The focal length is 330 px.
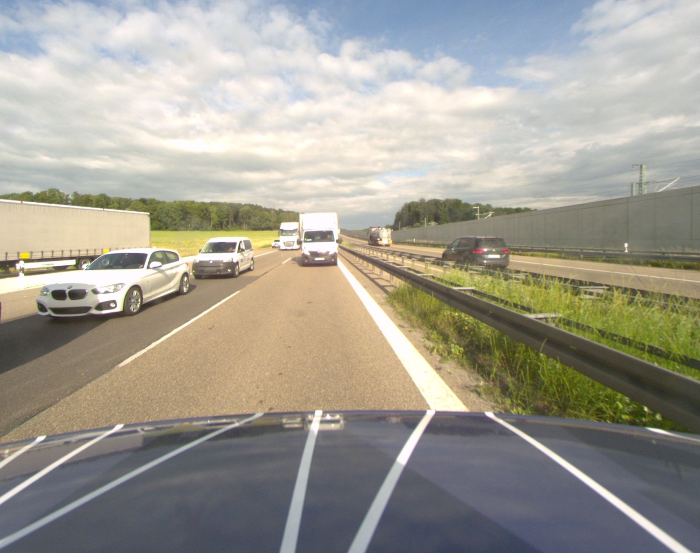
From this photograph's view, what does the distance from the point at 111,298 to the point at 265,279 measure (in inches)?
298

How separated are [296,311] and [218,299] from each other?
297 centimetres

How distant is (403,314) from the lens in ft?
23.4

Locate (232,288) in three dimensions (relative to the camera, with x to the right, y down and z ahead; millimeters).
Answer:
(-4203, 430, 11413)

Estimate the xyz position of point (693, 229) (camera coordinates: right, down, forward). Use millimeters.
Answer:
(22795, -3280, 24401)

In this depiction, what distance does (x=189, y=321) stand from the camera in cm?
681

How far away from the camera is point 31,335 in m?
5.80

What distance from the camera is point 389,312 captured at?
7595 millimetres

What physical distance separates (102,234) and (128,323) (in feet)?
62.3

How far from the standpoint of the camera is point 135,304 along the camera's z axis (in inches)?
269

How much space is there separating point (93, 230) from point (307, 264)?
14.8 meters

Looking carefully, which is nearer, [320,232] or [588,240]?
[320,232]

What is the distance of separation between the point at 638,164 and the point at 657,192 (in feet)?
103

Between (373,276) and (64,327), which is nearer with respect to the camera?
(64,327)

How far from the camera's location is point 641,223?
27948 millimetres

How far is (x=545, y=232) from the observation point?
128 ft

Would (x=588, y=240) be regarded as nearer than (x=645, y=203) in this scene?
No

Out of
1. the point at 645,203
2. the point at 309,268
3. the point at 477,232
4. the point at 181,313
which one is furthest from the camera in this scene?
the point at 477,232

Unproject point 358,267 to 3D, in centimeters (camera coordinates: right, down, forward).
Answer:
(33, -50, 1811)

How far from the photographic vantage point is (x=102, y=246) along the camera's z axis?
67.8 feet

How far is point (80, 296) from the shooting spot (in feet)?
19.5

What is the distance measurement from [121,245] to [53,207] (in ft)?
17.1

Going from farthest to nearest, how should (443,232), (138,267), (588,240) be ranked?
1. (443,232)
2. (588,240)
3. (138,267)
